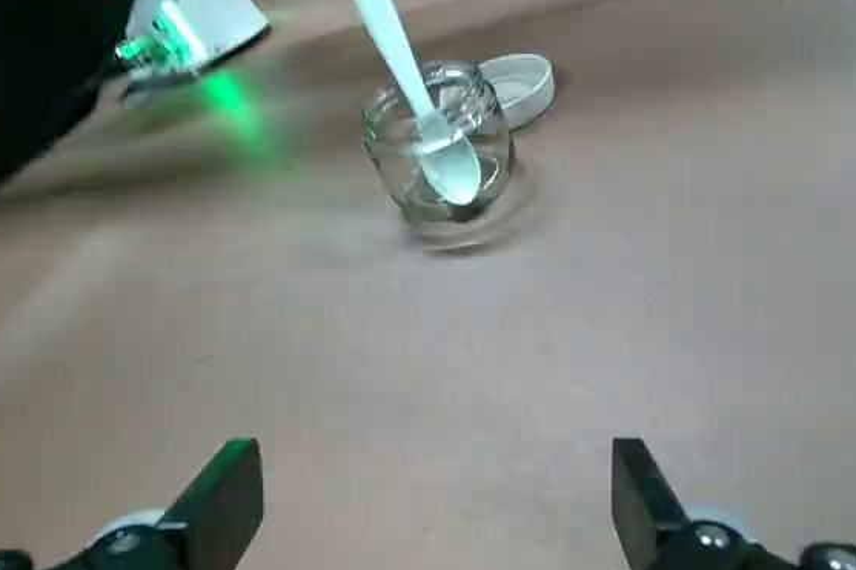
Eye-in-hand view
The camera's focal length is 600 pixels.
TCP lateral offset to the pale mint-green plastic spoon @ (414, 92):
Left: 2.5 centimetres.
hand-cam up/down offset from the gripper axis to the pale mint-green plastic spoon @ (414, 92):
Up: 11.2 centimetres.
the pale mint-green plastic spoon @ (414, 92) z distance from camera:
33.1 centimetres.
